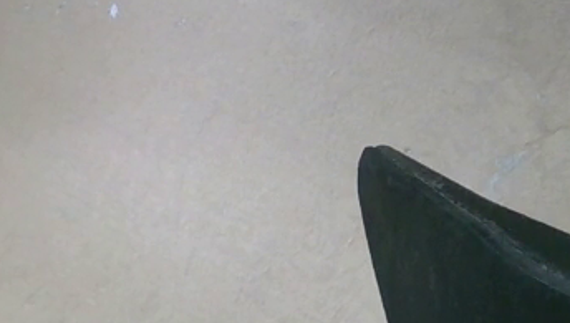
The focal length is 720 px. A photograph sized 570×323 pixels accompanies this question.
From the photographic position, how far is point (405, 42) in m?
0.30

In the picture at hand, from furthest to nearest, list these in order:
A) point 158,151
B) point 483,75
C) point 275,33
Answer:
point 158,151 > point 275,33 > point 483,75

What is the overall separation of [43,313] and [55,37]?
14.9cm

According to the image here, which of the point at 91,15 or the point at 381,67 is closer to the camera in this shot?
the point at 381,67

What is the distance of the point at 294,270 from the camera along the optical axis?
1.087ft

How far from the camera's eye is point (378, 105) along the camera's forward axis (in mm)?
310

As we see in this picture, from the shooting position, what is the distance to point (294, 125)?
322mm

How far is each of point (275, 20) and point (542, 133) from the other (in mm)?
115

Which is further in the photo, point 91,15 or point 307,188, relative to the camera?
point 91,15

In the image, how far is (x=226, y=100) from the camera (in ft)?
1.08

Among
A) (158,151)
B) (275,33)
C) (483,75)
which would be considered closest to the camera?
(483,75)

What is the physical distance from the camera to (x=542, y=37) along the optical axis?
28.7 cm

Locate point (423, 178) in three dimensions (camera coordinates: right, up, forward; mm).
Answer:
(22, -2, 127)

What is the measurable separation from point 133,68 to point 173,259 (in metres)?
0.09

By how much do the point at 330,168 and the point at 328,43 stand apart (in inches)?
2.10

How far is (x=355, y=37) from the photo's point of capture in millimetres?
309

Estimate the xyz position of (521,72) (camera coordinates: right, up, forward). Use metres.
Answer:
(0.088, 0.035, 0.291)

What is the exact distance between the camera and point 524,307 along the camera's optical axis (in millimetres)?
93

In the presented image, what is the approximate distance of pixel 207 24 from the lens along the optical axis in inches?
12.92

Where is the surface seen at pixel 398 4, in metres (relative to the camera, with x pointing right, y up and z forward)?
(0.045, 0.065, 0.301)

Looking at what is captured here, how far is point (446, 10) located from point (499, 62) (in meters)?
0.03

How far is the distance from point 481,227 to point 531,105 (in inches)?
7.86
